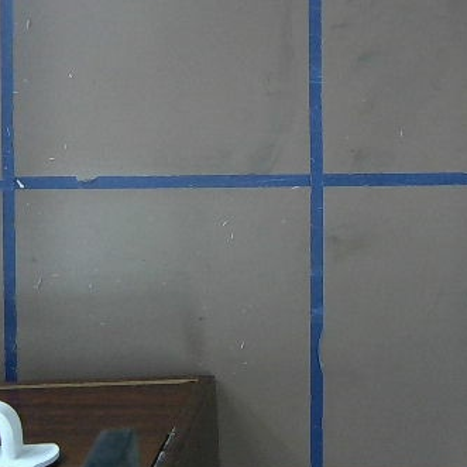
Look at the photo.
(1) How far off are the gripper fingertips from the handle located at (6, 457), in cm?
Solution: roughly 29.6 centimeters
